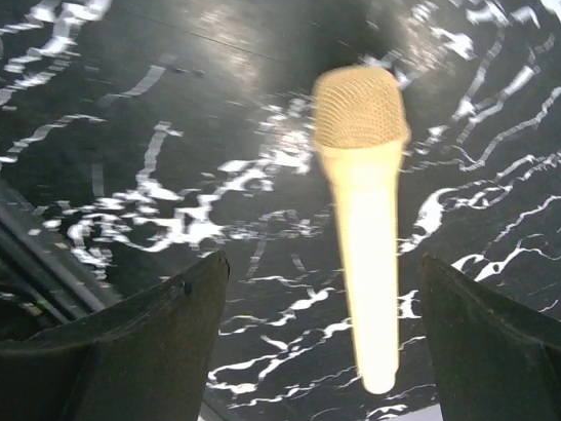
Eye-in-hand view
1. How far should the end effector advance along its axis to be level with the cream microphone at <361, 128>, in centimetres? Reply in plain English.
About 7.6 centimeters along the axis.
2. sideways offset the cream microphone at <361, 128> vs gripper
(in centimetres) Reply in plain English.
About 1.9 centimeters to the right.
